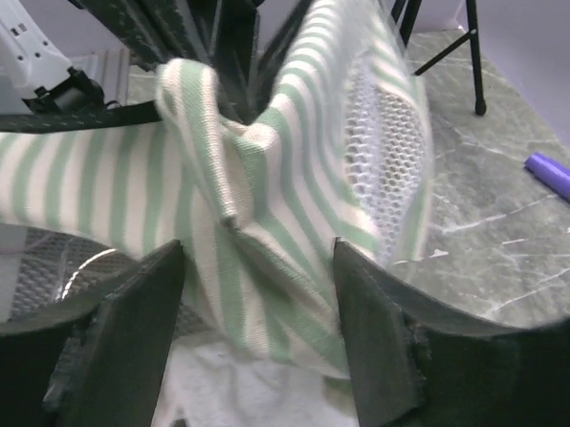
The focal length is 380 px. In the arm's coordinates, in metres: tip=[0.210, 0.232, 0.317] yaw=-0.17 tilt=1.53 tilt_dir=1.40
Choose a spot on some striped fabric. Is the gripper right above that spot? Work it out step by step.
Striped fabric: at (256, 199)
Spot straight below the gripper: (257, 250)
Error right in the image ≈ 0.000 m
Error up in the image ≈ -0.002 m
Image right, in the arm's axes = (cos(yaw), sin(yaw)) = (cos(-0.17), sin(-0.17)) = (0.986, -0.169)
Image up, in the arm's axes = (-sin(yaw), cos(yaw)) = (0.169, 0.986)
Move = error right * image right + error up * image up = 0.000 * (0.986, -0.169) + (-0.002) * (0.169, 0.986) = (0.000, -0.002) m
New position = tip + move = (0.210, 0.232) + (0.000, -0.002) = (0.210, 0.230) m
Length of the move = sqrt(0.000^2 + (-0.002)^2) = 0.002 m
Lined up (within 0.02 m)? 0.002 < 0.02, so yes
